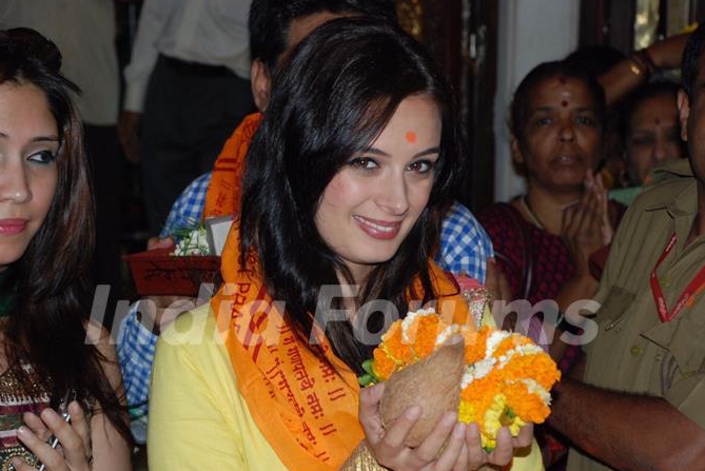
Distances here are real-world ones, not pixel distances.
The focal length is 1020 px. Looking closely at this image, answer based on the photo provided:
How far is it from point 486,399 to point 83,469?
1.04m

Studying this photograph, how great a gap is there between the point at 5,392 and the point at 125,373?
1.85ft

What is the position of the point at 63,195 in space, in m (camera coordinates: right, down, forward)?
(-0.79, -0.11, 2.76)

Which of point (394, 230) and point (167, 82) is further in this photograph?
point (167, 82)

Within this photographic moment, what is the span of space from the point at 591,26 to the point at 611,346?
11.1 feet

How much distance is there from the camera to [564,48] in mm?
5982

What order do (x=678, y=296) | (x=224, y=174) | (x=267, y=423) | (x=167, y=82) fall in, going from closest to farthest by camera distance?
(x=267, y=423) → (x=678, y=296) → (x=224, y=174) → (x=167, y=82)

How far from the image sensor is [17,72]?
8.56 ft

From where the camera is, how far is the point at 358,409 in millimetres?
2390

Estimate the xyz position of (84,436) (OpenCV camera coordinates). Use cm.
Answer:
(-67, 50, 255)

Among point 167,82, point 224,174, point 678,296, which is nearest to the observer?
point 678,296

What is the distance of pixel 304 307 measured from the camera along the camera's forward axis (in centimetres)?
250

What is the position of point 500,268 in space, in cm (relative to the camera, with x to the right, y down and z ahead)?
(56, 12, 388)

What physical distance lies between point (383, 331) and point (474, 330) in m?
0.32

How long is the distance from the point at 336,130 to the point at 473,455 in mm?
796

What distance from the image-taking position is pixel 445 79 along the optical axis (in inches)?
100

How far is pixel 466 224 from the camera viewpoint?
3369 millimetres

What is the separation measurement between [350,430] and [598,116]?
98.2 inches

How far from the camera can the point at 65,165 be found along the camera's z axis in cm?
273

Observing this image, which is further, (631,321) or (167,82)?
(167,82)

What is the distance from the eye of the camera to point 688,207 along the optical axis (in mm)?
3000

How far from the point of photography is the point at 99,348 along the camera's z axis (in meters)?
2.76

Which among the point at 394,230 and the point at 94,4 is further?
the point at 94,4
